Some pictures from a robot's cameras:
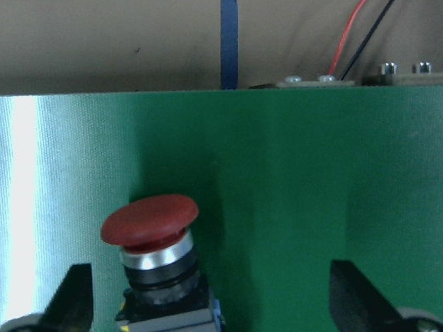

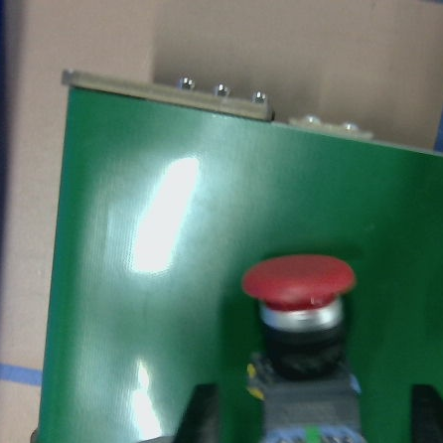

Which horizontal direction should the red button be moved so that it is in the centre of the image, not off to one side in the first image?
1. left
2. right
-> 2
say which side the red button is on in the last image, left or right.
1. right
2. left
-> 1
